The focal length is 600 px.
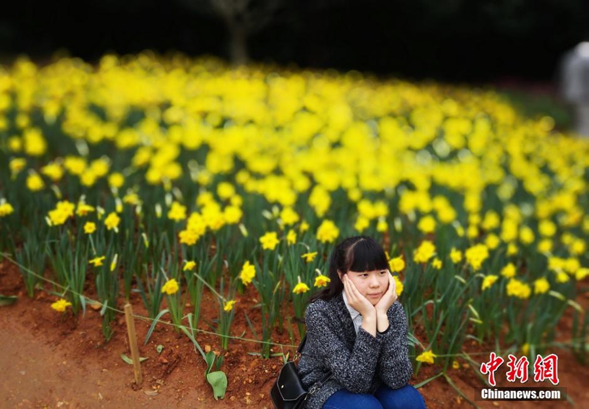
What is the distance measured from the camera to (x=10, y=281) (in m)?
3.21

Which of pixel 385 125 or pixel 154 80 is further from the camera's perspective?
pixel 154 80

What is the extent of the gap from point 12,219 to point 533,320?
3.05 meters

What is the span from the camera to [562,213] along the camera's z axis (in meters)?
5.18

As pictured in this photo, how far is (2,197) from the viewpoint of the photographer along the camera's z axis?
3648mm

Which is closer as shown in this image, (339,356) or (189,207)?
(339,356)

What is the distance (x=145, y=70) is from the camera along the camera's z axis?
31.4ft

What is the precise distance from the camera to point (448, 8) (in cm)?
1456

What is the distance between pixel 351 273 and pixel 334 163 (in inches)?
121

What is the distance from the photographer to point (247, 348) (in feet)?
9.14

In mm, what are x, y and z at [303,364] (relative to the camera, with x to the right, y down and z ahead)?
(37, 627, 2352)

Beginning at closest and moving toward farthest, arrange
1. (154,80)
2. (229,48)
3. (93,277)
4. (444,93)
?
(93,277) < (154,80) < (444,93) < (229,48)

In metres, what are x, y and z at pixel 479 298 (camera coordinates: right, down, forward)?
(0.96, 0.49, 3.12)

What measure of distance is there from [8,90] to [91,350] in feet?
16.0

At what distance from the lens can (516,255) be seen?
4.12 meters

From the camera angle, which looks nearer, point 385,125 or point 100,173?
point 100,173

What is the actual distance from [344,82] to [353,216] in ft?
19.8

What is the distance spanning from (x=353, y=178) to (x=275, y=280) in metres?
1.64

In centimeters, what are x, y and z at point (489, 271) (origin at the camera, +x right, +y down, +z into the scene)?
(113, 39, 348)

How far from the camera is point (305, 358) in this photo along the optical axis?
7.74 ft

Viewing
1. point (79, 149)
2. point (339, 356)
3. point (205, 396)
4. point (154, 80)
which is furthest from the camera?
point (154, 80)

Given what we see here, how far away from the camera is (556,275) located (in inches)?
150

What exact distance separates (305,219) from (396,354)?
144 centimetres
